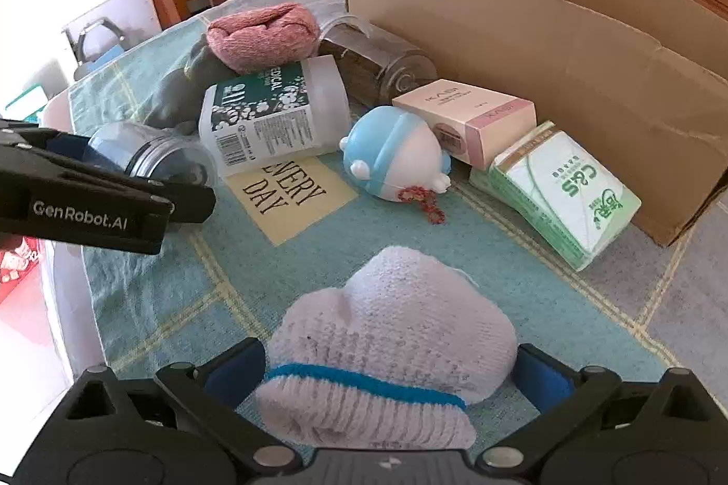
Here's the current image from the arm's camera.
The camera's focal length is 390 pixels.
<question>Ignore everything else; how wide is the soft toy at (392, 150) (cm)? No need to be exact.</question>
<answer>4 centimeters.</answer>
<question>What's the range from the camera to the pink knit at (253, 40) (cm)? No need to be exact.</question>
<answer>18 centimeters.</answer>
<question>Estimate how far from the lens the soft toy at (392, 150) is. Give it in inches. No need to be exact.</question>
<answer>7 inches.</answer>
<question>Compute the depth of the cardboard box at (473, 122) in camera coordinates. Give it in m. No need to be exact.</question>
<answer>0.17 meters.</answer>
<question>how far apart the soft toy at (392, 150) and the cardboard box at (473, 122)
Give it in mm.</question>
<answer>42 millimeters.</answer>
